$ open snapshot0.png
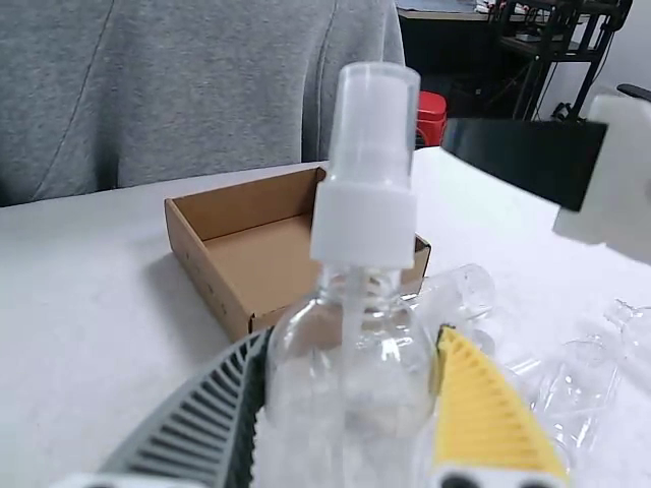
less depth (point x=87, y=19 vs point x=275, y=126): point x=87, y=19
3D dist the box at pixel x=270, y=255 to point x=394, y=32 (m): 0.315
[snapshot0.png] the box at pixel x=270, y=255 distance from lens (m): 0.409
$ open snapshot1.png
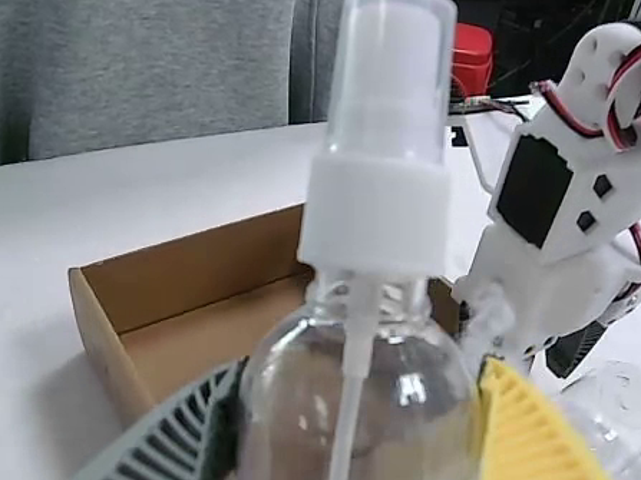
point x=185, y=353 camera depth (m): 0.337
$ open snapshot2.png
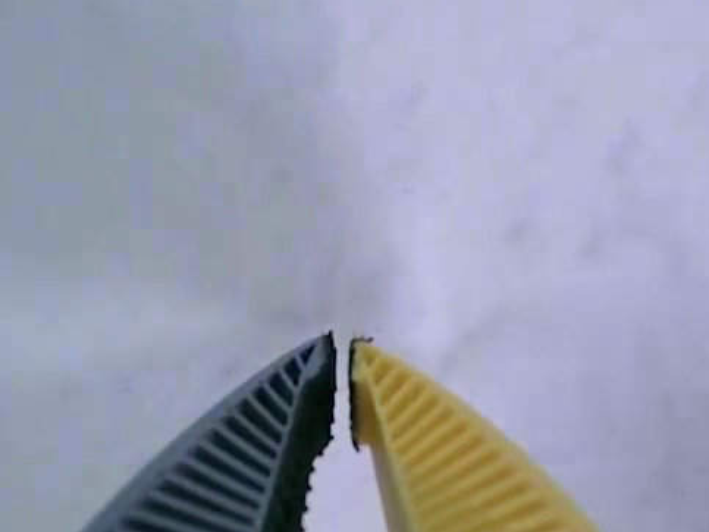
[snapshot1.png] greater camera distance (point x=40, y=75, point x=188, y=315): point x=40, y=75
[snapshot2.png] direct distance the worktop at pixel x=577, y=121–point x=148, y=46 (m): 0.083
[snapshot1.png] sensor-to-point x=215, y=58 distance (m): 0.491
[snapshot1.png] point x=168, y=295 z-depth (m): 0.348
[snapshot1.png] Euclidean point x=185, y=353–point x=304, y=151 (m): 0.242
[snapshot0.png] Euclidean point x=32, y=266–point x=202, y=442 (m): 0.369
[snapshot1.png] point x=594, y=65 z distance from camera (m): 0.200
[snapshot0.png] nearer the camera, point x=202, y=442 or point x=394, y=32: point x=202, y=442
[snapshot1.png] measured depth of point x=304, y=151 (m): 0.531
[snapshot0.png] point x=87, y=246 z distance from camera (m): 0.406
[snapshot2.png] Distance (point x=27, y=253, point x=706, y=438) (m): 0.145
